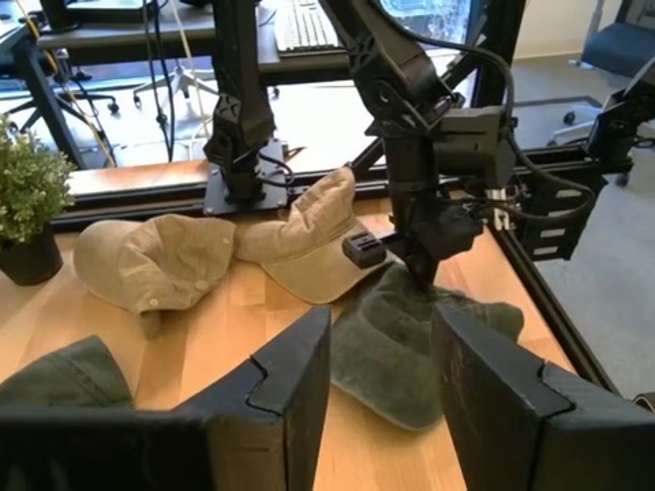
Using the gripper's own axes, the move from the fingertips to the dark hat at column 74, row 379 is 27.1 centimeters left, 21.6 centimeters down and 26.9 centimeters forward.
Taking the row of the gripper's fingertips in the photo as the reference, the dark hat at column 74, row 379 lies below it.
